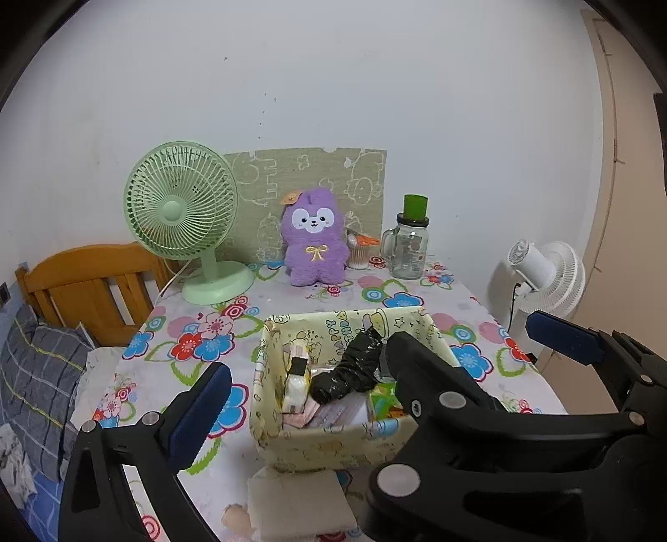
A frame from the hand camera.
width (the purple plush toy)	4.8 inches.
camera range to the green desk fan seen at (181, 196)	13.0 inches.
